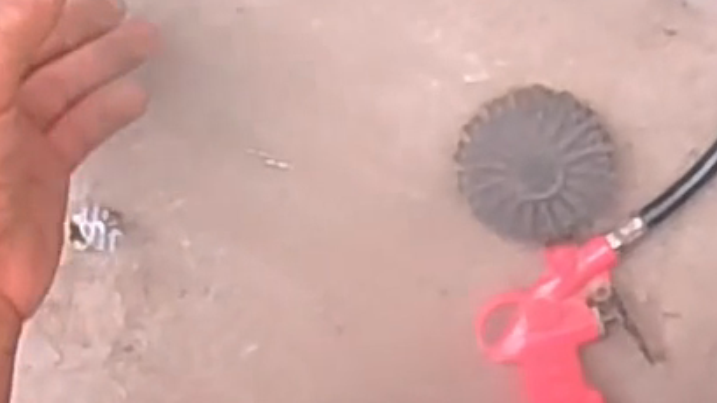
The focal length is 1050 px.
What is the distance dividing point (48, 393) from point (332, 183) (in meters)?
0.188

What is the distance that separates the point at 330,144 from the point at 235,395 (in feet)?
0.460

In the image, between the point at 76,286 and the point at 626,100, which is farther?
the point at 76,286

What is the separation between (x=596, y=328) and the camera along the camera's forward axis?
0.502m

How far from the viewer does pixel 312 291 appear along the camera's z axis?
53.7 cm

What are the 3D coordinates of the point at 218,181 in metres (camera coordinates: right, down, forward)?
(-0.070, -0.011, 0.531)

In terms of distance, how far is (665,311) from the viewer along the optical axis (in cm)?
52.0

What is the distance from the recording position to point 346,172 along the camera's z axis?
522 millimetres

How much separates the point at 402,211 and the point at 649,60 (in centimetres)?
14.1

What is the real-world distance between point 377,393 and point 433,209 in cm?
10.1

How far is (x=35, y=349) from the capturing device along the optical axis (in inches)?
22.03

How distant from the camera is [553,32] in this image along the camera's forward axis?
49.3 cm

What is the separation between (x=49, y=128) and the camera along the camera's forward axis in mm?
433

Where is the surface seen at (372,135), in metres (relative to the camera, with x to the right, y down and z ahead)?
(0.007, -0.033, 0.515)

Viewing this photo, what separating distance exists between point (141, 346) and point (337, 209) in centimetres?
12.7

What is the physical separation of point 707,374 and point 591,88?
0.158 m

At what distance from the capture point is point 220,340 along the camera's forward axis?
0.548m

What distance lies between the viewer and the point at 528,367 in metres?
0.506

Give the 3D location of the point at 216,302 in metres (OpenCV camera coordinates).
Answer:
(-0.072, 0.051, 0.545)
